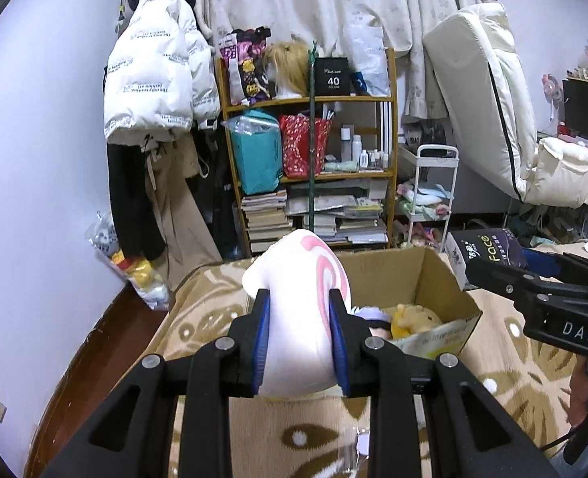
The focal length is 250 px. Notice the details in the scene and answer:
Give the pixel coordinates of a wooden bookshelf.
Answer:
(342,176)

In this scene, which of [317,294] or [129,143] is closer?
[317,294]

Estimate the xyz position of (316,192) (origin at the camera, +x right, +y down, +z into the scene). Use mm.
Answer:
(99, -206, 1085)

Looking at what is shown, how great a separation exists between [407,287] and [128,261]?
0.965 m

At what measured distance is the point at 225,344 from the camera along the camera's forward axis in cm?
7.8

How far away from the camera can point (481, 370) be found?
23.1cm

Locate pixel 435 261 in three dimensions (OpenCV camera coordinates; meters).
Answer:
(0.190, 0.031, 0.292)

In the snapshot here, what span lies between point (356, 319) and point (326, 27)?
115.0cm

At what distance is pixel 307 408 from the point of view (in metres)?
0.239

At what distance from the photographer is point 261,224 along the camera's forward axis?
3.510 ft

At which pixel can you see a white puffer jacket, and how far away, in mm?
(150, 92), 501 mm

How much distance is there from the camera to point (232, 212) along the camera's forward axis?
1.094m

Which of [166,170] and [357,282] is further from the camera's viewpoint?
[166,170]

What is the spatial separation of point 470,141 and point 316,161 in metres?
0.688

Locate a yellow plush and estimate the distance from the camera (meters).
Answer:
(415, 318), 0.251 meters

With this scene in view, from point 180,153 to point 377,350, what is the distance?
3.299 feet

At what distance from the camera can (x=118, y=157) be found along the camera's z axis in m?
0.681

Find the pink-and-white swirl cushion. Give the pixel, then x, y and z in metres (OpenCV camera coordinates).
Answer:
(299,292), at (0.002, 0.023, 0.104)

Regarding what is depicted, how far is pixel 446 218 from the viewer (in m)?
0.888

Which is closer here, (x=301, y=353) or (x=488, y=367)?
(x=301, y=353)

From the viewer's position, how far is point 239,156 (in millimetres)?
902
